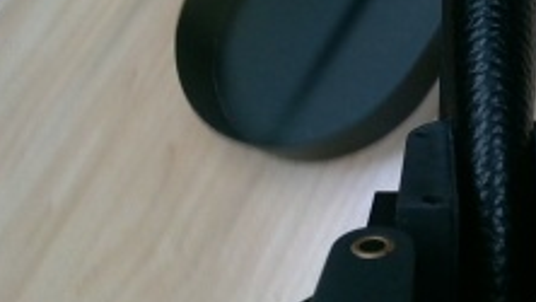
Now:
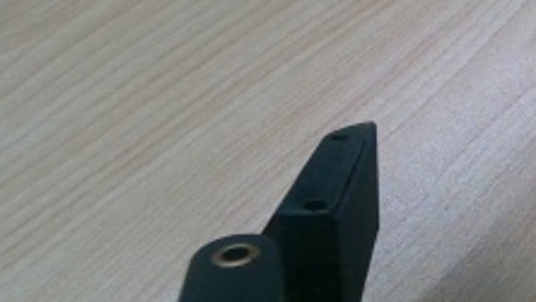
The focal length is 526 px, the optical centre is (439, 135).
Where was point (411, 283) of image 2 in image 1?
out of view
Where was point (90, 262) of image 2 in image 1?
out of view
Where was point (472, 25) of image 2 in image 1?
hidden
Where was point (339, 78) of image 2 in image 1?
hidden
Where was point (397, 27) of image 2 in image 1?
hidden
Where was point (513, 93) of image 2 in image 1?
out of view
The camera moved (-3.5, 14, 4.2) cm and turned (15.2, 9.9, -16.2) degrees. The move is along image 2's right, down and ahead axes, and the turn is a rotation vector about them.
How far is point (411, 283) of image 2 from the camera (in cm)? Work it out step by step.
In image 1: out of view, so can't triangulate
Estimated depth ~ 12.7 cm
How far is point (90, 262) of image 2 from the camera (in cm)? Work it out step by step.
In image 1: out of view, so can't triangulate
Estimated depth ~ 13.2 cm
